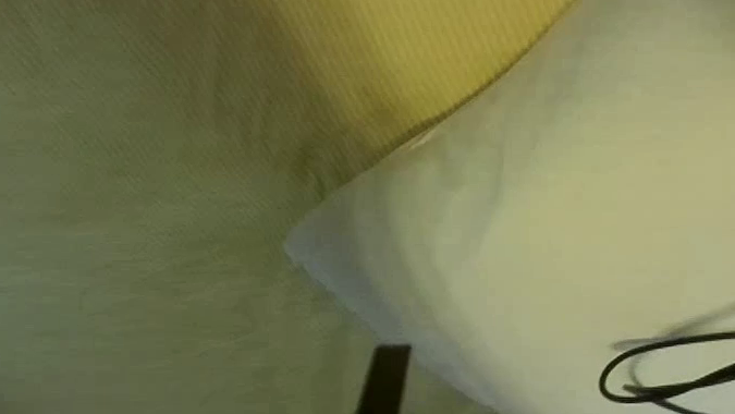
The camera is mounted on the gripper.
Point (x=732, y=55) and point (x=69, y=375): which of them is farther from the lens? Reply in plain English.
Of point (x=732, y=55) and point (x=69, y=375), the one with the larger depth is point (x=69, y=375).
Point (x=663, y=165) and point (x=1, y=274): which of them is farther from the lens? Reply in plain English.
Of point (x=663, y=165) and point (x=1, y=274), the one with the larger depth is point (x=1, y=274).
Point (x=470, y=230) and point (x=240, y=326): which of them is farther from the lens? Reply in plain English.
Of point (x=470, y=230) and point (x=240, y=326), the one with the larger depth is point (x=240, y=326).
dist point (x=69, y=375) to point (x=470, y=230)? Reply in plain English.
The vector from point (x=69, y=375) to point (x=470, y=230) has a length of 761 mm.
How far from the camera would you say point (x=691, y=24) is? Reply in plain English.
The camera is separated from point (x=691, y=24) by 451 mm.
